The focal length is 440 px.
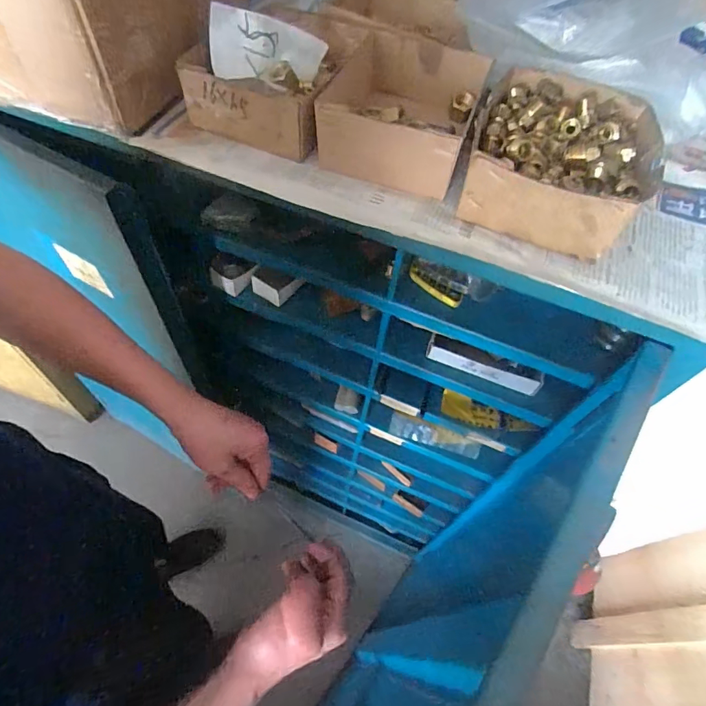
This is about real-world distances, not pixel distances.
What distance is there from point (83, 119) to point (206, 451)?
1.028 feet

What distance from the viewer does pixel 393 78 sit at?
0.446 m

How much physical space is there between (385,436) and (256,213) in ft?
1.392

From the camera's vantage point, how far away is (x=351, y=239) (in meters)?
0.495

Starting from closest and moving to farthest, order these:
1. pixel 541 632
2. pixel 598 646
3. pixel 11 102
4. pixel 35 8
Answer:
pixel 35 8 < pixel 11 102 < pixel 598 646 < pixel 541 632

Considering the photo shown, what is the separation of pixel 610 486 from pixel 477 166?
3.384 feet

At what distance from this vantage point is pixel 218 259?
54.5 centimetres

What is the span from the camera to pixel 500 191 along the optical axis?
32.5 centimetres

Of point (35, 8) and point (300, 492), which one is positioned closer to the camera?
point (35, 8)

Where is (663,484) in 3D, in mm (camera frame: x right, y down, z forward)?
(725, 308, 1030)

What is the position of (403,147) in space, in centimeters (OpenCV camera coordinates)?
(4.0, -16.3, 34.9)

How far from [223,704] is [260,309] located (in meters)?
0.420

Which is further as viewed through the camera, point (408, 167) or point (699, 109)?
point (699, 109)

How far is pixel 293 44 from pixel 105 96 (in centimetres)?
17.7

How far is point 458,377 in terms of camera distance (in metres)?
0.555

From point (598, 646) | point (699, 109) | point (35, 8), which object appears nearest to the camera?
point (35, 8)

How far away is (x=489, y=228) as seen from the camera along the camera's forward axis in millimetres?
358

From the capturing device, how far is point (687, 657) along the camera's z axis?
0.772m

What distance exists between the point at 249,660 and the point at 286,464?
2.640 ft

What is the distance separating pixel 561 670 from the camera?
3.731 ft

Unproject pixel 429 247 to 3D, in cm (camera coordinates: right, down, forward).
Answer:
(6.0, -8.4, 35.0)

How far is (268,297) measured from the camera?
1.910 ft

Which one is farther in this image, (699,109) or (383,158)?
(699,109)
